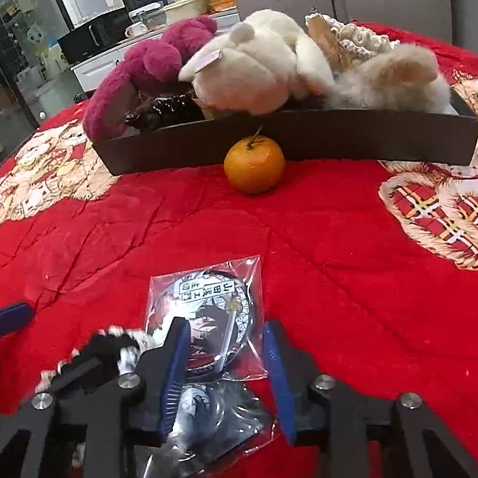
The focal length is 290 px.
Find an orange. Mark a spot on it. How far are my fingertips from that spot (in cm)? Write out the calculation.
Where the fingertips would meet: at (228, 328), depth ≈ 12.9 cm
Orange: at (254, 165), depth ≈ 17.1 cm
Ahead = object depth − fingertip depth = 17.1 − 12.9 = 4.2 cm
Right of the fingertips ≈ 1.6 cm
Down from the fingertips ≈ -8.6 cm
Total distance = √(ahead² + right² + down²) = √(4.2² + 1.6² + (-8.6)²) = 9.7 cm
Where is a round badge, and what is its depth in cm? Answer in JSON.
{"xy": [212, 296], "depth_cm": 13.7}
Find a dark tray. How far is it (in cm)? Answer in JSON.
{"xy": [327, 138], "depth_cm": 17.7}
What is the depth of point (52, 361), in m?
0.140
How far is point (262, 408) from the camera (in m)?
0.101
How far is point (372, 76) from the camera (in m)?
0.141
